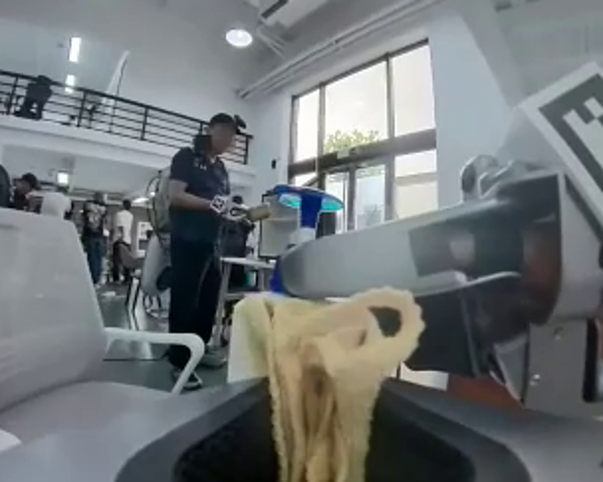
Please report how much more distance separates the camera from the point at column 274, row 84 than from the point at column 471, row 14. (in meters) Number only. 4.54
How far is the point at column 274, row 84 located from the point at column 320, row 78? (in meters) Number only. 1.02
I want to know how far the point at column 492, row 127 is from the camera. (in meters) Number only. 3.32
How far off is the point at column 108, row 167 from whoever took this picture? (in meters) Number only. 5.09
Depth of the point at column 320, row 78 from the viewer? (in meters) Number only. 5.73
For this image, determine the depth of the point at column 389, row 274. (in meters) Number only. 0.12
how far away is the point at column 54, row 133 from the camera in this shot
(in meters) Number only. 4.04
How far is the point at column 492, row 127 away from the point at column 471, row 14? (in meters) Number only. 2.29
